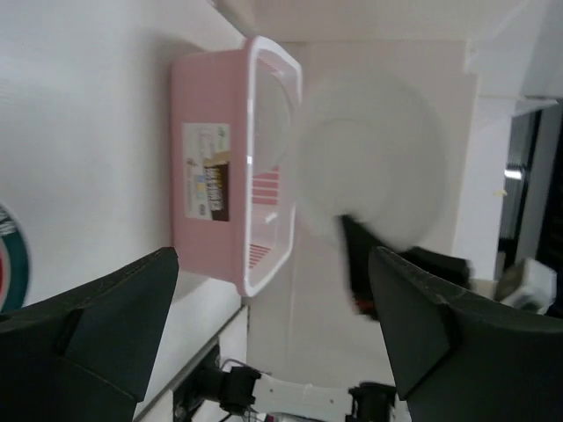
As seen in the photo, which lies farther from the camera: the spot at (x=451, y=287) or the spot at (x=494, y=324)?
spot at (x=451, y=287)
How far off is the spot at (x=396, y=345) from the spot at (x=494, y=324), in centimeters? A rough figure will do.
5
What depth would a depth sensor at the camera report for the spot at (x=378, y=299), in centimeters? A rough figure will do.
13
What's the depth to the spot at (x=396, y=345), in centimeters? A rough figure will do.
11
